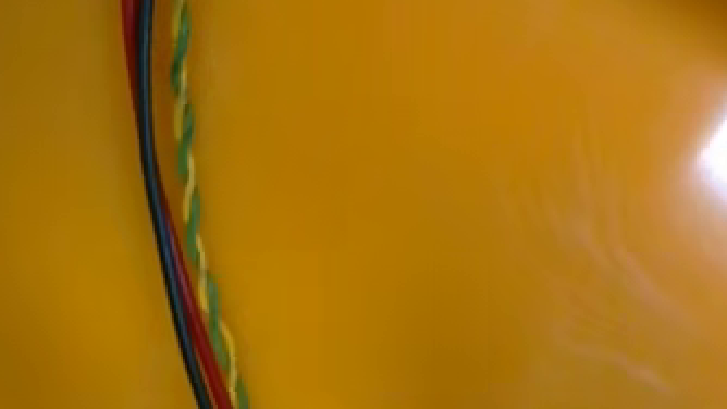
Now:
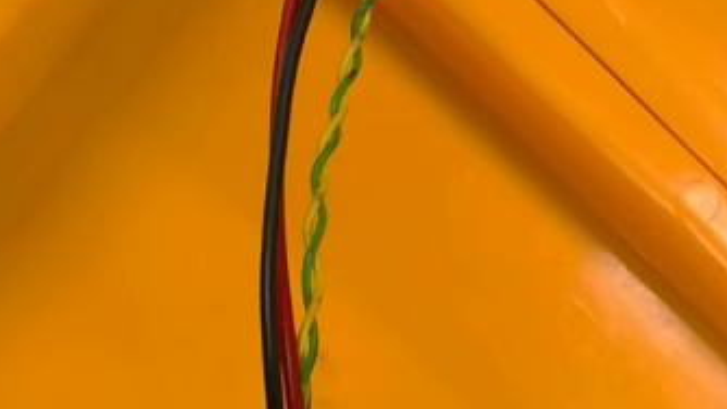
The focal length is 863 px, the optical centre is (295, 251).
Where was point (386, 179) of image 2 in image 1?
[555, 222]
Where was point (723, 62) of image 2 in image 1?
out of view
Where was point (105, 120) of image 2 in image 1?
out of view
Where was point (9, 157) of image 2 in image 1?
out of view
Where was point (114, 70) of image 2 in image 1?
out of view
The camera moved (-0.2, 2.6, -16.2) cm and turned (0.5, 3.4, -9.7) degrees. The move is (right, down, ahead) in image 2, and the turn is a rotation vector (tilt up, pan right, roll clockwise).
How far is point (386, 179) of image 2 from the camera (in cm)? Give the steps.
Match in image 1: (555, 222)
Lens distortion: small
Corrected for the turn = (555, 222) rotated by (-0.5, -3.4, 9.7) degrees = (501, 269)
Parallax in x = 501 − 386 = 115 px
Pixels from centre = 501 − 295 = 206 px
Depth = (focal length × move right − pixels from centre × move ahead) / parallax = (863 × (-0.2) − 206 × (-16.2)) / 115 = (-172.6 − (-3337.2)) / 115 = 3164.6 / 115 = 27.5 cm
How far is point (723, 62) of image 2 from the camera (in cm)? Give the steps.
Match in image 1: out of view, so can't triangulate
Depth ≈ 26.8 cm
